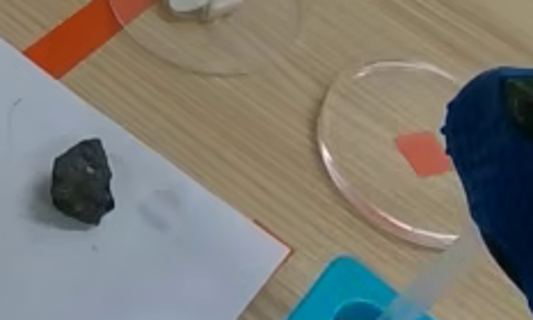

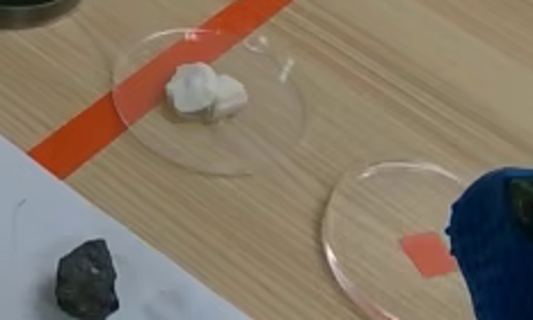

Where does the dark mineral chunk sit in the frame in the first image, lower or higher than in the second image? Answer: Higher.
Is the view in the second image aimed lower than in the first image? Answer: No.
